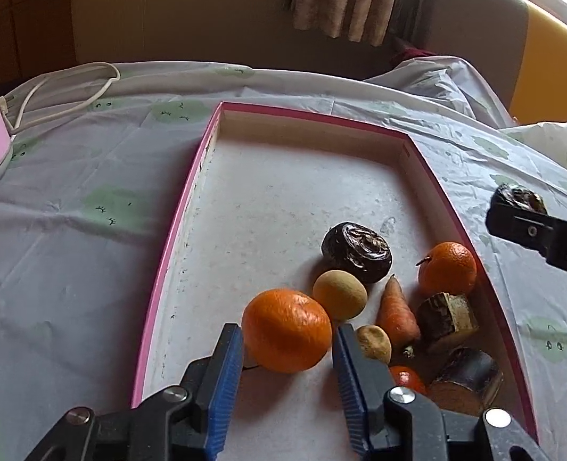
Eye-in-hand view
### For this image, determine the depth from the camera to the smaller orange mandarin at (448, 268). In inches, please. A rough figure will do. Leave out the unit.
7

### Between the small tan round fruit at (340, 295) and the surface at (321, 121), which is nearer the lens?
small tan round fruit at (340, 295)

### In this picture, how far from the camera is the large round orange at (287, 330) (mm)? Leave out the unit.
129

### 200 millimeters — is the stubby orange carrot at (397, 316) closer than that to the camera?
yes

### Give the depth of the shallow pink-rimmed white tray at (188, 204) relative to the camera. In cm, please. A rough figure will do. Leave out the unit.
20

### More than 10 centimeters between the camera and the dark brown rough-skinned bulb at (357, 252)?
yes

